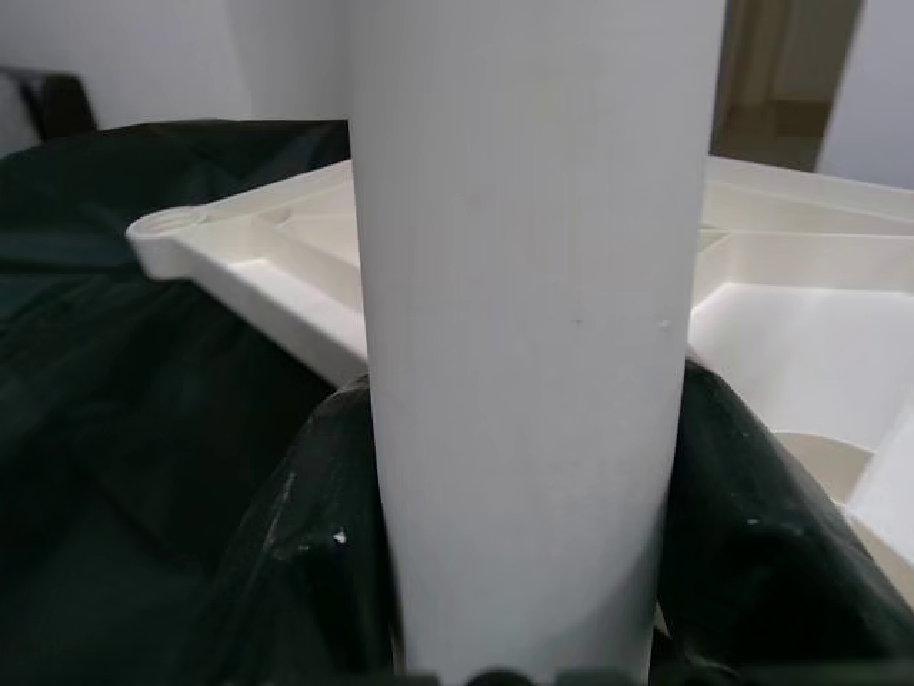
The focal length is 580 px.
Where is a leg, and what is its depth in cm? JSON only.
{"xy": [529, 359], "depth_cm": 5.6}
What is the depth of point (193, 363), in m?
0.269
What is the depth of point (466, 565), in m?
0.062
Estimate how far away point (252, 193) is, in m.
0.428
